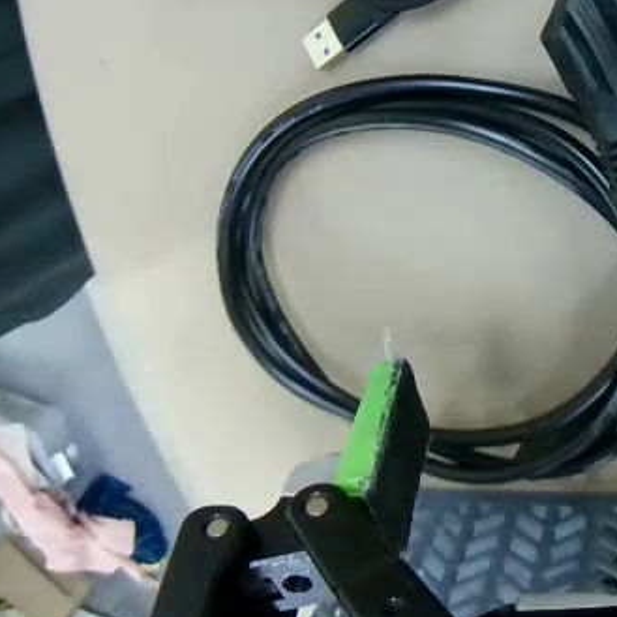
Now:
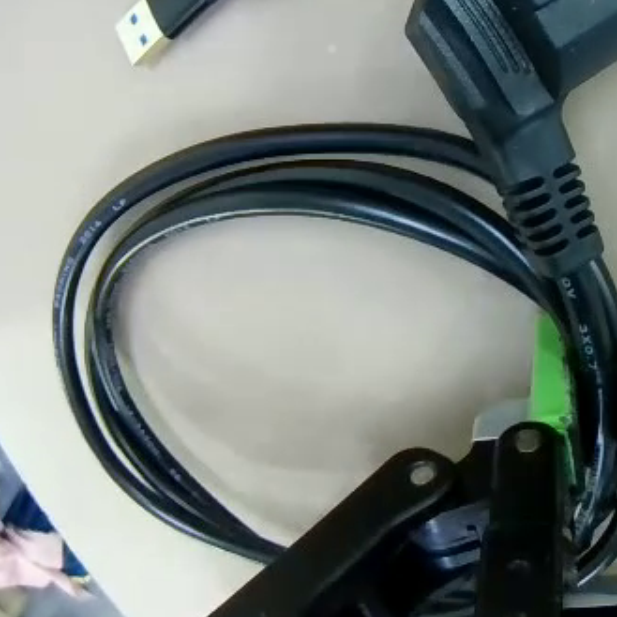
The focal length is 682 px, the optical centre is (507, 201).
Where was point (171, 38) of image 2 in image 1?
[348, 51]
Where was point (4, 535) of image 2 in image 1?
[77, 520]
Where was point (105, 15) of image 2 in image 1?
[290, 32]
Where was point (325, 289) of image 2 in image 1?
[451, 237]
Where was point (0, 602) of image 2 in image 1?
[65, 587]
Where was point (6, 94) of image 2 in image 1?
[201, 88]
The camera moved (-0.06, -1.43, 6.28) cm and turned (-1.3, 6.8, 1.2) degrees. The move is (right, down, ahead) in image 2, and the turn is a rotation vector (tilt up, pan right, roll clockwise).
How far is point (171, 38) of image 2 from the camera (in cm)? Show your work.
In image 1: (348, 51)
Lens distortion: too large to triangulate
Depth: about 13.6 cm
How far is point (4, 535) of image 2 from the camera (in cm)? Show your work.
In image 1: (77, 520)
Lens distortion: too large to triangulate
Depth: about 162.2 cm
